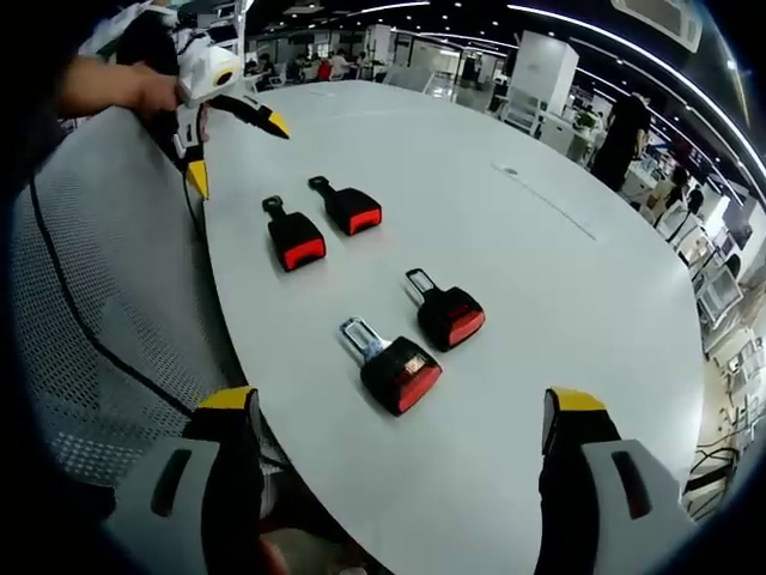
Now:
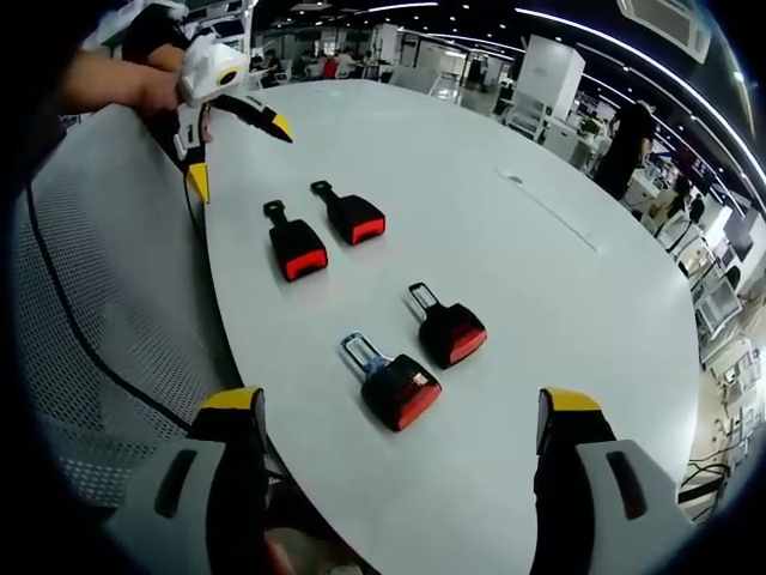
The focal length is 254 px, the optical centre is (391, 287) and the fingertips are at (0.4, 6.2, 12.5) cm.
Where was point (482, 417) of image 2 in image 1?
[484, 399]
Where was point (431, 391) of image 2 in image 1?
[430, 372]
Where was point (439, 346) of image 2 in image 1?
[438, 329]
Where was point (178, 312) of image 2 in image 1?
[180, 311]
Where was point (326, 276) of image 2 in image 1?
[324, 265]
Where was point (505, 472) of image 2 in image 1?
[510, 457]
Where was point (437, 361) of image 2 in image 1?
[436, 344]
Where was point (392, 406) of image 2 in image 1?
[391, 389]
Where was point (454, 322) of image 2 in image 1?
[452, 305]
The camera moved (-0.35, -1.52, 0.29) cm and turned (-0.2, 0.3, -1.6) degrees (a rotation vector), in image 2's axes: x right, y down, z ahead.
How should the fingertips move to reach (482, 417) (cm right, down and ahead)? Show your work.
In image 1: (484, 399)
Lens distortion: too large to triangulate
Depth ≈ 20.1 cm
Right of the camera ≈ 8.4 cm
Down from the camera ≈ 12.0 cm
Offset = (right, down, depth) − fingertips = (8.4, 12.0, 20.1) − (0.4, 6.2, 12.5) = (8.0, 5.8, 7.6) cm
Would the fingertips close on that exact spot? no
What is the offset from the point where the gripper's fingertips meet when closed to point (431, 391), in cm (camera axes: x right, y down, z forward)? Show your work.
In image 1: (430, 372)
Lens distortion: too large to triangulate
Depth ≈ 19.4 cm
Right of the camera ≈ 3.3 cm
Down from the camera ≈ 8.5 cm
Offset = (right, down, depth) − fingertips = (3.3, 8.5, 19.4) − (0.4, 6.2, 12.5) = (2.9, 2.3, 6.9) cm
Would the fingertips close on that exact spot? no
